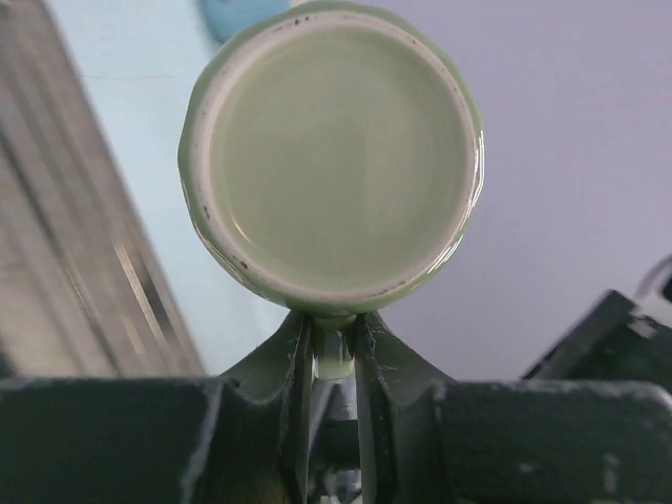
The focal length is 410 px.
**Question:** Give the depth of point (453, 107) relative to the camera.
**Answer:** Looks like 0.098 m.

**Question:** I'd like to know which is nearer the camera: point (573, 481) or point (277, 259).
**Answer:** It looks like point (573, 481) is nearer.

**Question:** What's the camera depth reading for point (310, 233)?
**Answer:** Estimated at 0.101 m.

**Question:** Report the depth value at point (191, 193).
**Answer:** About 0.097 m from the camera.

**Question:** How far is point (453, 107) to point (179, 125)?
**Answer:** Somewhere around 0.358 m.

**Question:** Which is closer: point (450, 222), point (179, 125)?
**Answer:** Point (450, 222) sits closer.

